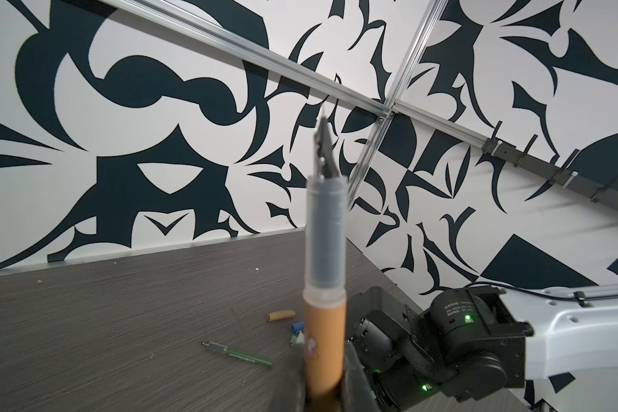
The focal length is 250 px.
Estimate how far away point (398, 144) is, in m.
0.825
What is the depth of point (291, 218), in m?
0.825
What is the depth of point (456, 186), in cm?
71.4
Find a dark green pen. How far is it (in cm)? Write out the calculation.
Location: (231, 351)
Edge pixels: (201, 342), (272, 364)
Span in pixels = sqrt((272 - 201)**2 + (364 - 342)**2) = 74 px
True span ~ 12.2 cm
Depth = focal length * true span / span in pixels = 250 * 12.2 / 74 = 41.2 cm
